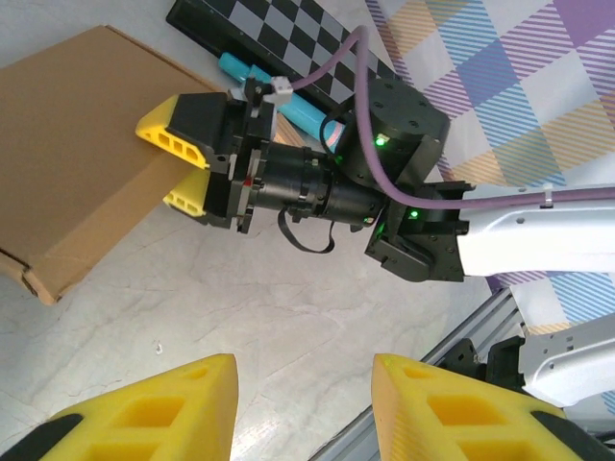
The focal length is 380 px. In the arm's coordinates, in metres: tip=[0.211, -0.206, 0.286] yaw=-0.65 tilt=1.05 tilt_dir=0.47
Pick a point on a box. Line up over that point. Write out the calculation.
Box: at (82, 180)
Spot straight below the gripper: (90, 397)
Gap right in the image ≈ -0.049 m
Gap up in the image ≈ 0.127 m
Image right, in the arm's axes = (cos(yaw), sin(yaw)) = (cos(-0.65), sin(-0.65)) = (0.796, -0.605)
Image up, in the arm's axes = (-sin(yaw), cos(yaw)) = (0.605, 0.796)
Move = gap right × image right + gap up × image up = -0.049 × (0.796, -0.605) + 0.127 × (0.605, 0.796) = (0.038, 0.131) m
Goal = tip + move = (0.211, -0.206) + (0.038, 0.131) = (0.249, -0.075) m
Distance to move = √(0.038² + 0.131²) = 0.136 m
Lined up before moving (within 0.02 m)? 0.136 ≥ 0.02, so no
